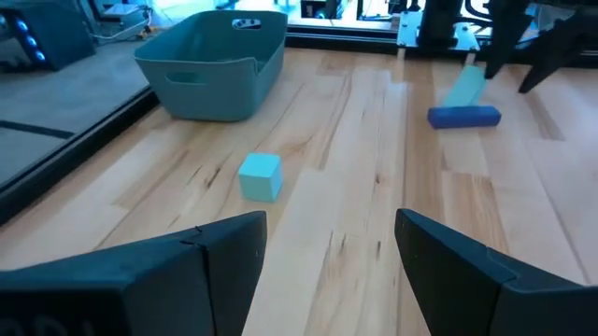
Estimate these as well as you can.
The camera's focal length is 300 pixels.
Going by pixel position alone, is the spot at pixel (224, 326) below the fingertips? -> yes
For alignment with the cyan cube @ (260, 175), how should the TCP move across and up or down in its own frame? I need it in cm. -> 4.5 cm to the left / 3.3 cm down
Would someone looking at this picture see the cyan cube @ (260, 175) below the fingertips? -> no
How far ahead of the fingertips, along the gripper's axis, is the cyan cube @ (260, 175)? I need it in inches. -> 5.4 in
